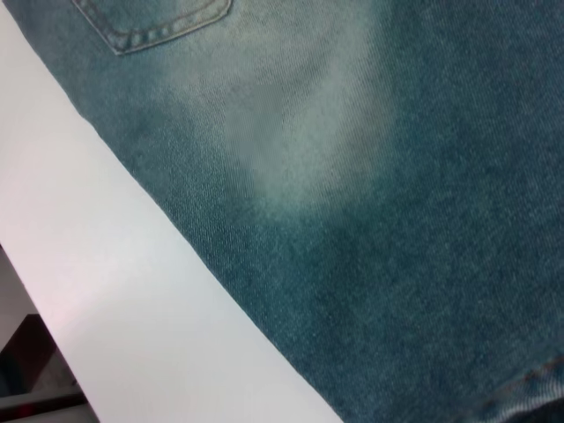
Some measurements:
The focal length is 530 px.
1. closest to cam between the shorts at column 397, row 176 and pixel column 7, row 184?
the shorts at column 397, row 176
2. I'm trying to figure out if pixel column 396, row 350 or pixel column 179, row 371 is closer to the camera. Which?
pixel column 396, row 350
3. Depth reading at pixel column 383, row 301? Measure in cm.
21.3 centimeters
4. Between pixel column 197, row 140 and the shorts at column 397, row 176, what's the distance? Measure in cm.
9.9 centimeters
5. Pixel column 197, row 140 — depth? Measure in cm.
25.7 centimeters
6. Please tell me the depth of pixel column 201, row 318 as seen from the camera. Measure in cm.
24.3 centimeters
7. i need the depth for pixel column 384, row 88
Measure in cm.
22.5 centimeters
